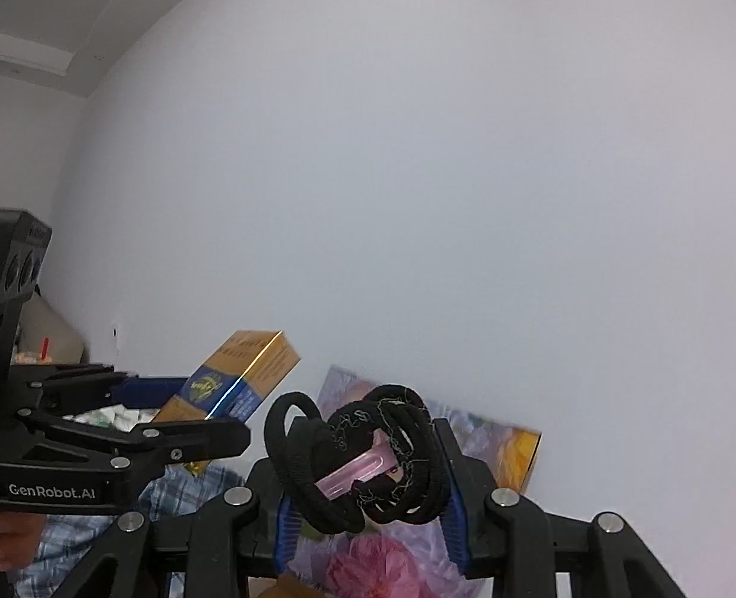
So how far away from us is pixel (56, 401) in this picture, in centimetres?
Approx. 13.0 centimetres.

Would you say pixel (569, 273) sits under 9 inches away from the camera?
Nope.

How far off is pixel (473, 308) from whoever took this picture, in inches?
Approx. 17.4 inches.

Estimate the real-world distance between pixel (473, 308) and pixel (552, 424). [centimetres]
Approx. 17.5 centimetres.

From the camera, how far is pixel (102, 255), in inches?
Approx. 41.4 inches.

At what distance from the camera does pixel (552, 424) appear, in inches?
Approx. 14.8 inches.

